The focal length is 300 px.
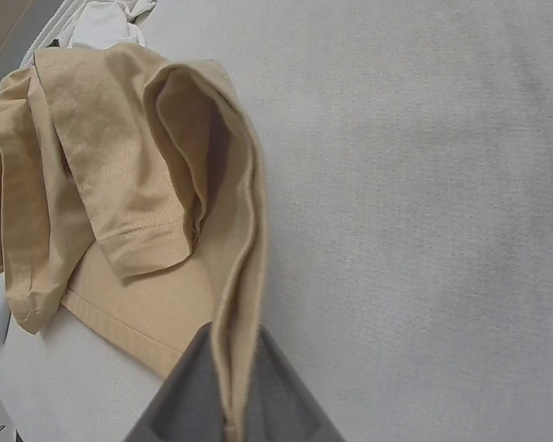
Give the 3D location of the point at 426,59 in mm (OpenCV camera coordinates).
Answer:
(72, -71, 123)

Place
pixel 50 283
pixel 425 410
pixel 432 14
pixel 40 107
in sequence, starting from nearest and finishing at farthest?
pixel 425 410, pixel 432 14, pixel 40 107, pixel 50 283

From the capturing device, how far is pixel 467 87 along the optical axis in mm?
112

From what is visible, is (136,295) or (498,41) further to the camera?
(136,295)

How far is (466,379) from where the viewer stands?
91mm

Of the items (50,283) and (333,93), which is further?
(50,283)

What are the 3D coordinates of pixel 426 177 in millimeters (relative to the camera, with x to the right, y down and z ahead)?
(60, -15, 115)

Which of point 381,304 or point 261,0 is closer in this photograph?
point 381,304

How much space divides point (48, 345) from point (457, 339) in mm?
283

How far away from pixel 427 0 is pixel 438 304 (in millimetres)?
145

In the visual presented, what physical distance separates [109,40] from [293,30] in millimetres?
205

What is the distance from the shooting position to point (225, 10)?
0.685ft

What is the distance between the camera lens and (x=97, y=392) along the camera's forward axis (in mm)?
169

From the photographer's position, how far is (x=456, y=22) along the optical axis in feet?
0.385

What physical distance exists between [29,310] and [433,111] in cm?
27.0

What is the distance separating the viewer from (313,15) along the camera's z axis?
0.162m

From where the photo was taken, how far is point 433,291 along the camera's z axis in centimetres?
10.5

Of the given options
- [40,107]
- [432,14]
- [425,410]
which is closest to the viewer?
[425,410]

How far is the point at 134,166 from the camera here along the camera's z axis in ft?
0.460

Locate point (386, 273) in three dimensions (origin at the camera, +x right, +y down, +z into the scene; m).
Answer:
(0.042, 0.020, 0.114)

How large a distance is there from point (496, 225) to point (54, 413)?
12.05 inches

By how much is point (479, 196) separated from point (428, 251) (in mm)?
28

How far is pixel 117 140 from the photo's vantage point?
0.461 feet
